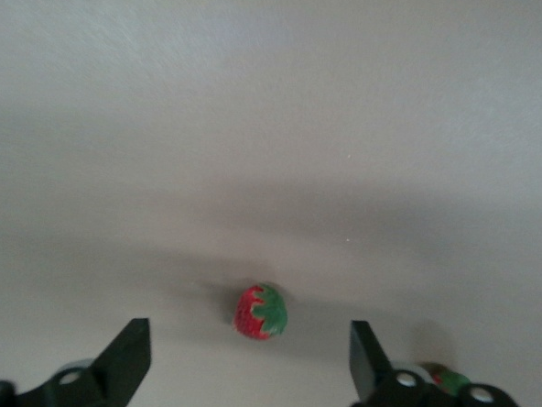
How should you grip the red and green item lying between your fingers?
Gently, from both sides
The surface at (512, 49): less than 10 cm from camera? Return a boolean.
false
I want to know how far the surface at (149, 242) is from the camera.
21.1 cm
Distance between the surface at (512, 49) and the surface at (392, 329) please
17.5 cm
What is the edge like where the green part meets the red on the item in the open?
Jagged, with leaf-like points
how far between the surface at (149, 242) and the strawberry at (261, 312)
7.8 cm
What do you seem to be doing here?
Picking up small objects
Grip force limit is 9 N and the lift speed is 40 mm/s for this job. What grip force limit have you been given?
9 N
